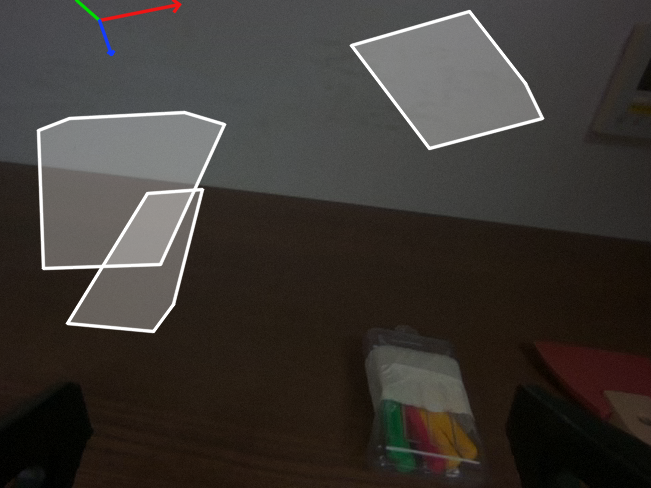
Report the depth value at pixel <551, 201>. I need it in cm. Approx. 63.1 cm
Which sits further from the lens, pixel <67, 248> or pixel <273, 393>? Pixel <67, 248>
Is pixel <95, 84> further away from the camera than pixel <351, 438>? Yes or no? Yes
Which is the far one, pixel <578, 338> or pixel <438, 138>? Pixel <438, 138>
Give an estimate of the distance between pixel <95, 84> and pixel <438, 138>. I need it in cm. Approx. 45.9 cm
